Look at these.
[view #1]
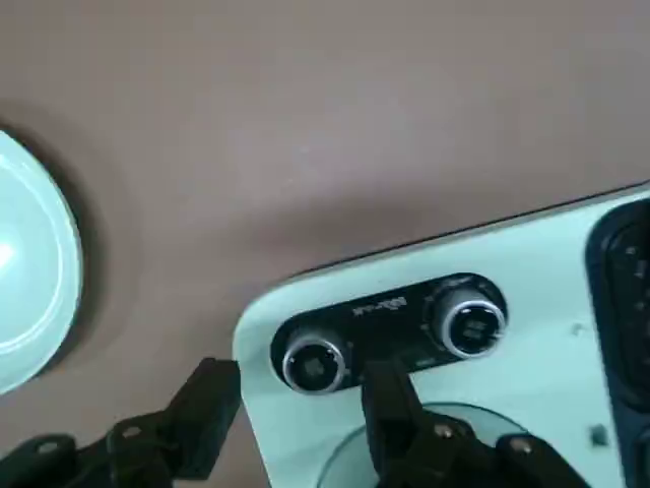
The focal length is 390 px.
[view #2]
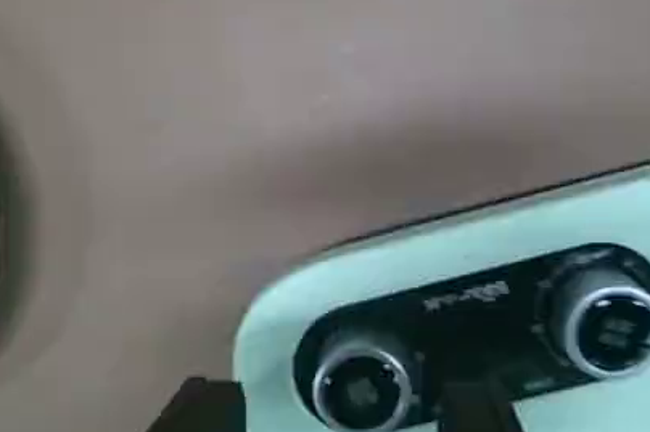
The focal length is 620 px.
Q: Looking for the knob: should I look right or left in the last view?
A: Right.
